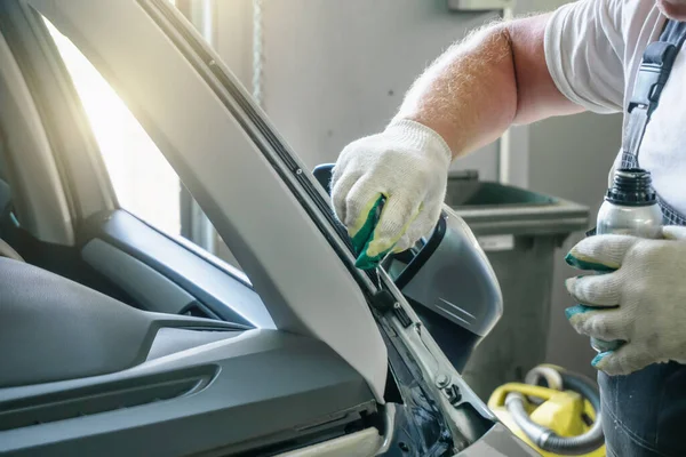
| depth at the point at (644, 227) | 114 cm |
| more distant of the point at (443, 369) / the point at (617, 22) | the point at (617, 22) |
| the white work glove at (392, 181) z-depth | 120 cm |
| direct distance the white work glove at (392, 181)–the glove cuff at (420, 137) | 12 cm |
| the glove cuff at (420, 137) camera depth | 130 cm |
